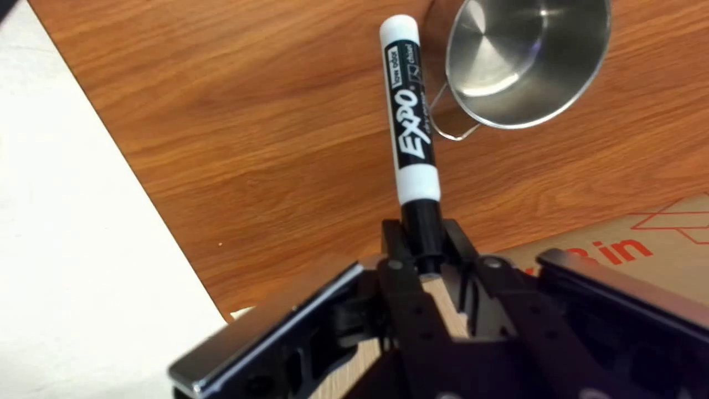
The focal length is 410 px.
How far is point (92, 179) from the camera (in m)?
1.05
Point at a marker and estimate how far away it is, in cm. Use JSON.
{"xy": [412, 139], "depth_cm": 16.7}
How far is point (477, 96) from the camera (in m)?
0.30
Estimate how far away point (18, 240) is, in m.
1.12
